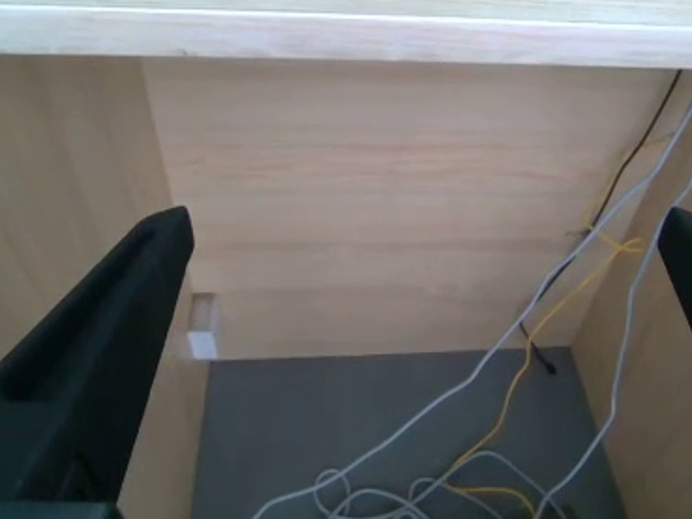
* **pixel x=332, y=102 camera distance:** 30.1 inches
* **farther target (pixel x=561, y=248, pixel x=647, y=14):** pixel x=561, y=248
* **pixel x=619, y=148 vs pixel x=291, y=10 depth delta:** 24.4 inches
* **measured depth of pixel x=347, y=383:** 45.1 inches
